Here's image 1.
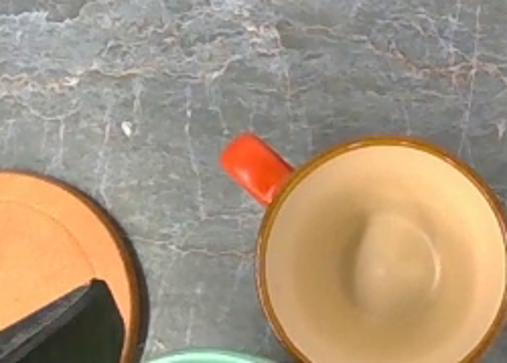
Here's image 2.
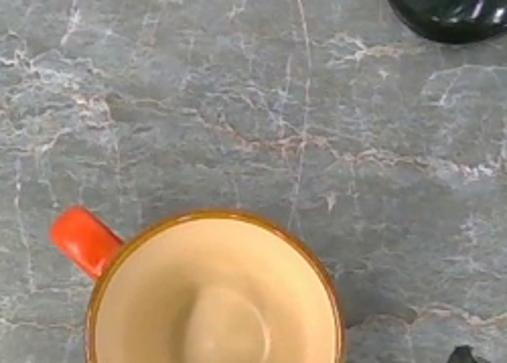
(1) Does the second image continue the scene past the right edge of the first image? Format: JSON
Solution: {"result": "yes"}
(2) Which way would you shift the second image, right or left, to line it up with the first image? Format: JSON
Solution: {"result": "right"}
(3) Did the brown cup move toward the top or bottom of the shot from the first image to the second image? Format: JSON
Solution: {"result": "bottom"}
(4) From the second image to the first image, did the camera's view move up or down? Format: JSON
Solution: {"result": "down"}
